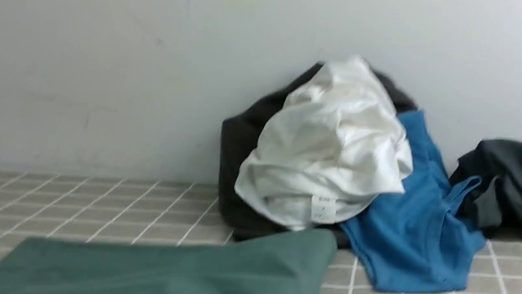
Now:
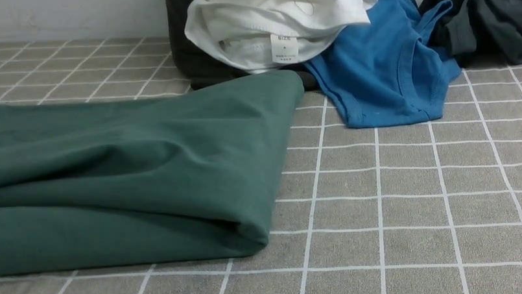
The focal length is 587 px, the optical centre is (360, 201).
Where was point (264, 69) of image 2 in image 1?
[302, 226]
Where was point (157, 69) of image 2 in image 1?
[203, 215]
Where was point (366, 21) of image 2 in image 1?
[401, 190]
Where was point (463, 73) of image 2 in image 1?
[488, 244]
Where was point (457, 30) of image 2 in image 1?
[484, 206]
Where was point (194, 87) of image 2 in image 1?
[235, 237]
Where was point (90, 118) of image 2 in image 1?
[135, 259]
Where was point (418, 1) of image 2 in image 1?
[449, 173]
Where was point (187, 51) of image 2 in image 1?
[233, 202]
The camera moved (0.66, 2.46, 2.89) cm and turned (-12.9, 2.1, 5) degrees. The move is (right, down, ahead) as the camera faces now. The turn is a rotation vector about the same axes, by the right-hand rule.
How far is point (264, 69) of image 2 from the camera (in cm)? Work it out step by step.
In image 1: (302, 226)
Lens distortion: small
Without the rotation = (302, 226) rotated by (12.9, -2.1, -5) degrees = (276, 99)
Shift in y = 99 - 69 = 30 px
Pixels from centre = 99 - 201 = -102 px
Depth = (focal length × move down - pixels from centre × move ahead) / shift = (587 × 2.46 - (-102) × 2.89) / 30 = (1444.02 - (-294.78)) / 30 = 1738.8 / 30 = 58.0 cm
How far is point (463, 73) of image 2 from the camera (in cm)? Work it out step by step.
In image 1: (488, 244)
Lens distortion: small
Without the rotation = (488, 244) rotated by (12.9, -2.1, -5) degrees = (464, 101)
Shift in y = 101 - 73 = 28 px
Pixels from centre = 101 - 201 = -100 px
Depth = (focal length × move down - pixels from centre × move ahead) / shift = (587 × 2.46 - (-100) × 2.89) / 28 = (1444.02 - (-289)) / 28 = 1733.02 / 28 = 61.9 cm
